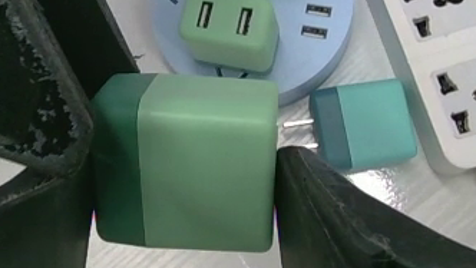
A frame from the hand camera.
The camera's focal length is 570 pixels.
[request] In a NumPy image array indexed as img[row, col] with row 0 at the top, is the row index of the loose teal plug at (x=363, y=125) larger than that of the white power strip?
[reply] yes
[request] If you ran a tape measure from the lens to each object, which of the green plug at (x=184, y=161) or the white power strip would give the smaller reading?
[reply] the green plug
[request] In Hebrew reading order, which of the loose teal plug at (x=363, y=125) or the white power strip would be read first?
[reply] the white power strip
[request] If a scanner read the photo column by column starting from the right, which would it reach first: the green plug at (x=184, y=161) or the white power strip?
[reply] the white power strip
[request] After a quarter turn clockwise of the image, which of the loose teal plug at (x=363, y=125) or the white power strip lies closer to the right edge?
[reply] the white power strip
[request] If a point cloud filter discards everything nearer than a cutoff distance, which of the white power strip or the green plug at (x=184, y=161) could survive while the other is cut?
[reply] the white power strip
